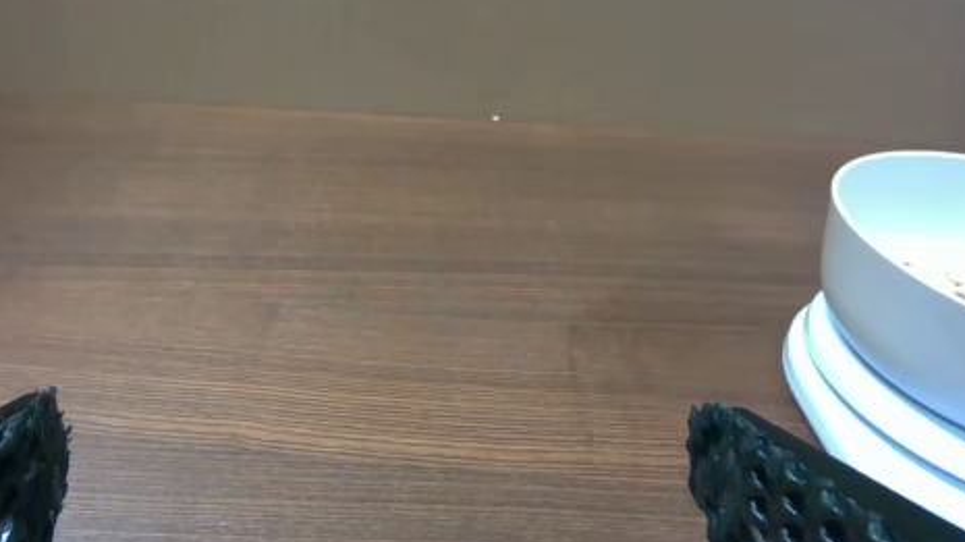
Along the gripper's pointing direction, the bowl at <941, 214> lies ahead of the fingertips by 24.1 cm.
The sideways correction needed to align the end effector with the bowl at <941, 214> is 28.7 cm to the right.
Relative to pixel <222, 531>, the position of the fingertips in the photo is higher.
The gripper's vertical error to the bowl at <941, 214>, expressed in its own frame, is 9.0 cm down.
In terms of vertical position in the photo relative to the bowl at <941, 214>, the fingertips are further down.
